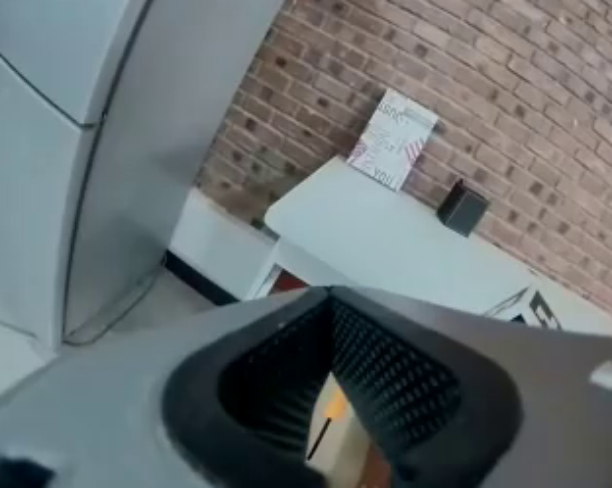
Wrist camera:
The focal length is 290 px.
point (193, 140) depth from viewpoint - 29.9 in.
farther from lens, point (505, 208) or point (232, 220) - Point (232, 220).
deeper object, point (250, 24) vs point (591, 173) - Point (591, 173).
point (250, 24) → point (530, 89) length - 33.4 in.
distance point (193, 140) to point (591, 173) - 49.6 in.
